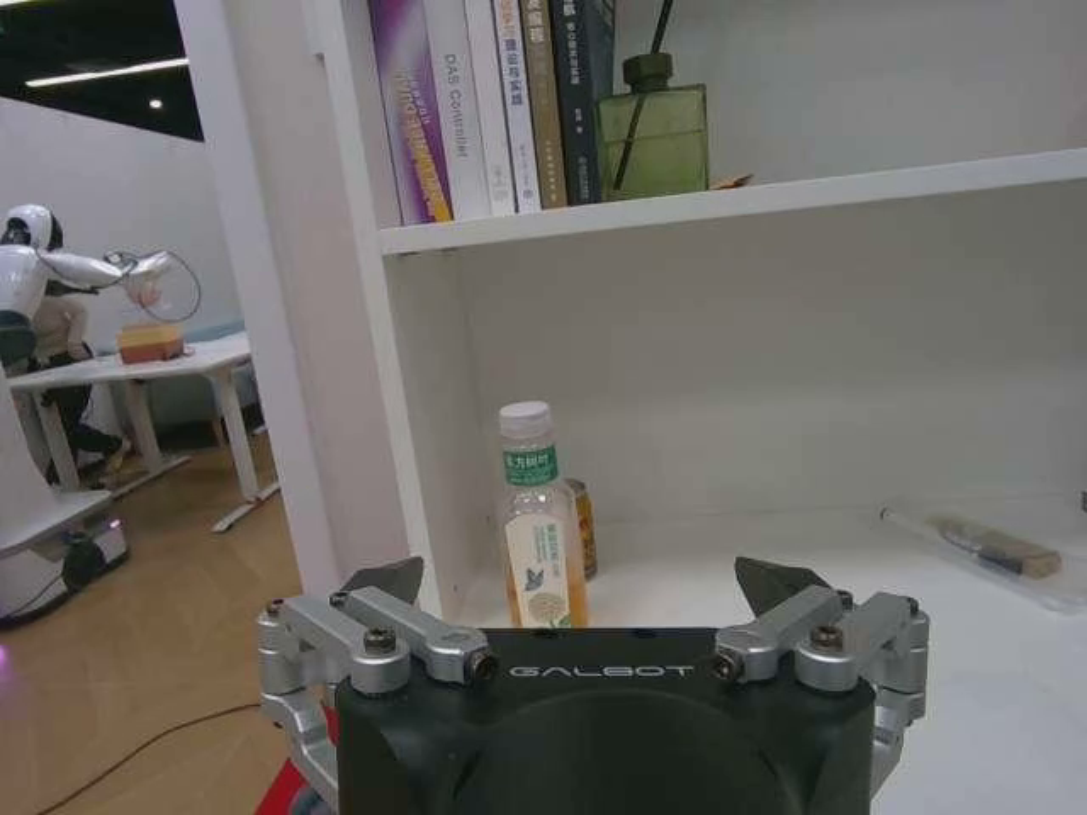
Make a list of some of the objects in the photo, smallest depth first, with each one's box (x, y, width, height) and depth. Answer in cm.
1. white table: [455, 494, 632, 321], 40.5 cm
2. black book: [550, 0, 65, 205], 48.5 cm
3. white book: [493, 0, 49, 212], 49.0 cm
4. purple book: [370, 0, 82, 224], 50.0 cm
5. white book: [465, 0, 51, 216], 50.6 cm
6. brown book: [520, 0, 47, 209], 50.9 cm
7. white book: [425, 0, 66, 221], 51.8 cm
8. green glass bottle: [596, 53, 112, 147], 55.3 cm
9. clear plastic package: [880, 506, 207, 109], 56.2 cm
10. gold can: [566, 479, 32, 100], 63.3 cm
11. white table: [0, 491, 112, 68], 249.8 cm
12. white table: [8, 333, 271, 198], 285.5 cm
13. orange box: [117, 324, 66, 39], 297.1 cm

